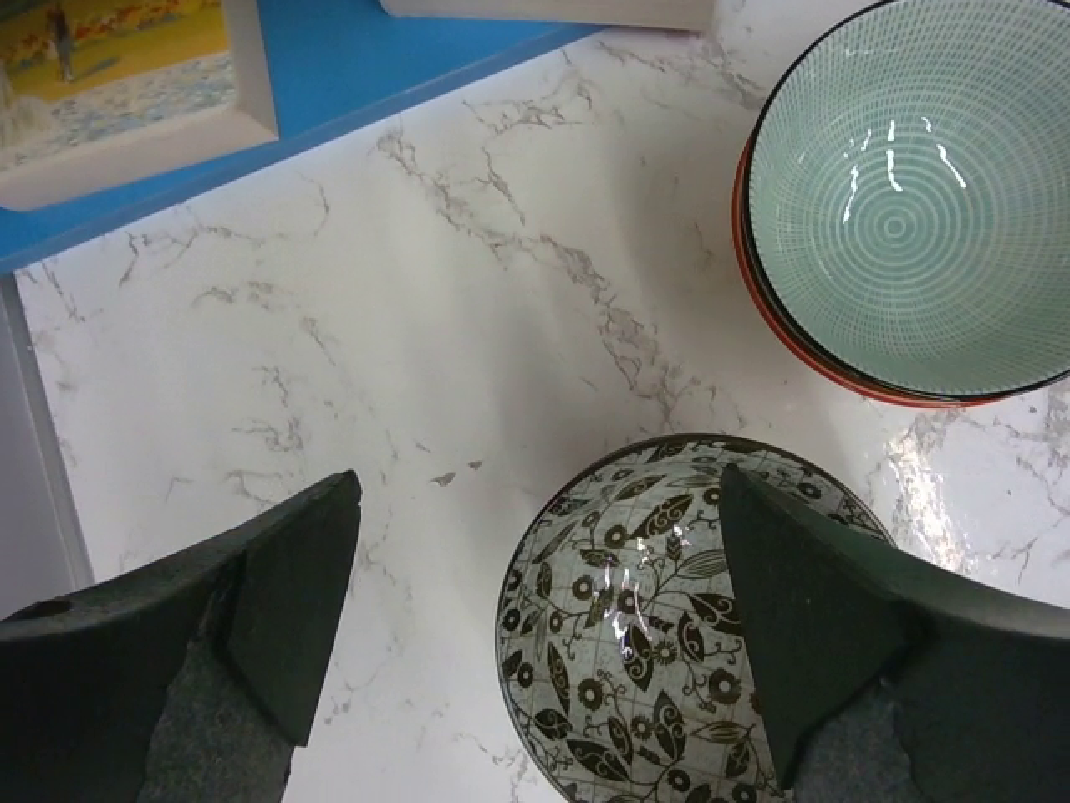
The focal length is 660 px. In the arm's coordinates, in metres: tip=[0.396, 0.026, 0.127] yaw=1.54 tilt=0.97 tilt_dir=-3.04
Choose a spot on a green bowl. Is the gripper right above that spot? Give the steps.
Green bowl: at (908, 188)
Where the gripper would land: (564, 480)
Offset right in the picture ≈ 0.109 m
Offset up in the picture ≈ 0.095 m
Picture right, in the arm's axes = (cos(yaw), sin(yaw)) = (cos(1.54), sin(1.54)) = (0.031, 1.000)
Picture up, in the arm's axes = (-sin(yaw), cos(yaw)) = (-1.000, 0.031)
Move = offset right × picture right + offset up × picture up = 0.109 × (0.031, 1.000) + 0.095 × (-1.000, 0.031) = (-0.092, 0.112) m
Target = tip + move = (0.396, 0.026) + (-0.092, 0.112) = (0.304, 0.138) m
Distance to move = √((-0.092)² + 0.112²) = 0.145 m
Lined up (within 0.02 m)? 0.145 ≥ 0.02, so no
